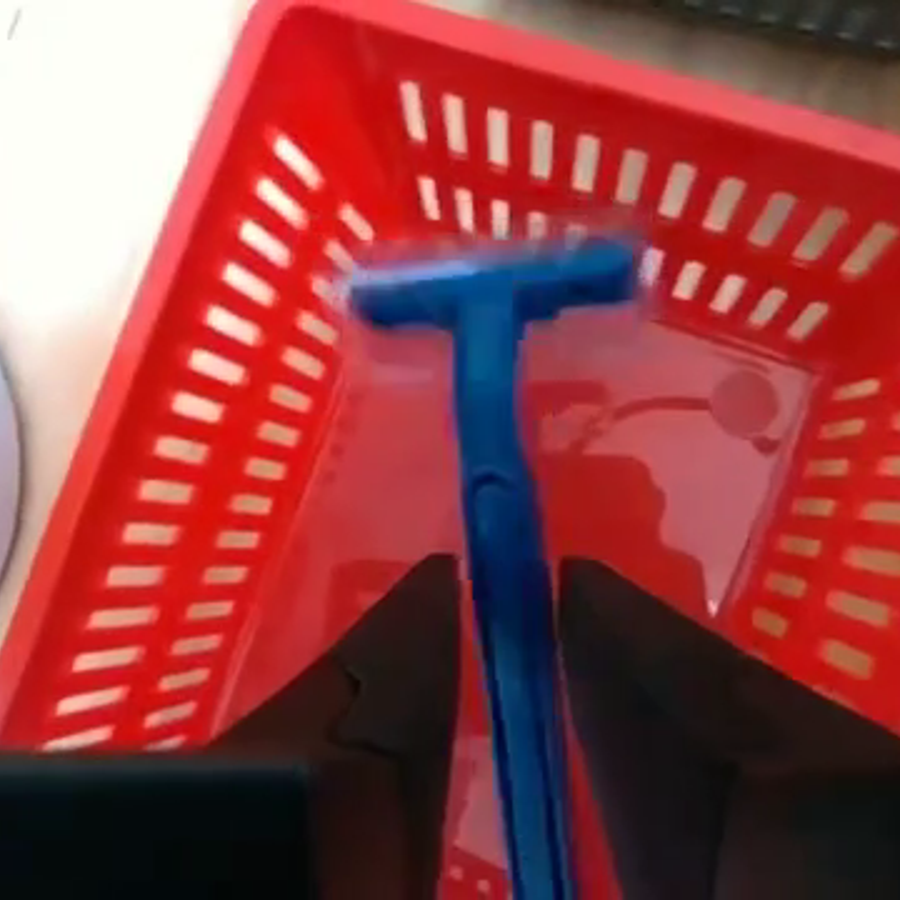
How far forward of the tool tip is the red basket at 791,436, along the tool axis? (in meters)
0.045 m forward.

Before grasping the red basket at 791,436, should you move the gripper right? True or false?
true

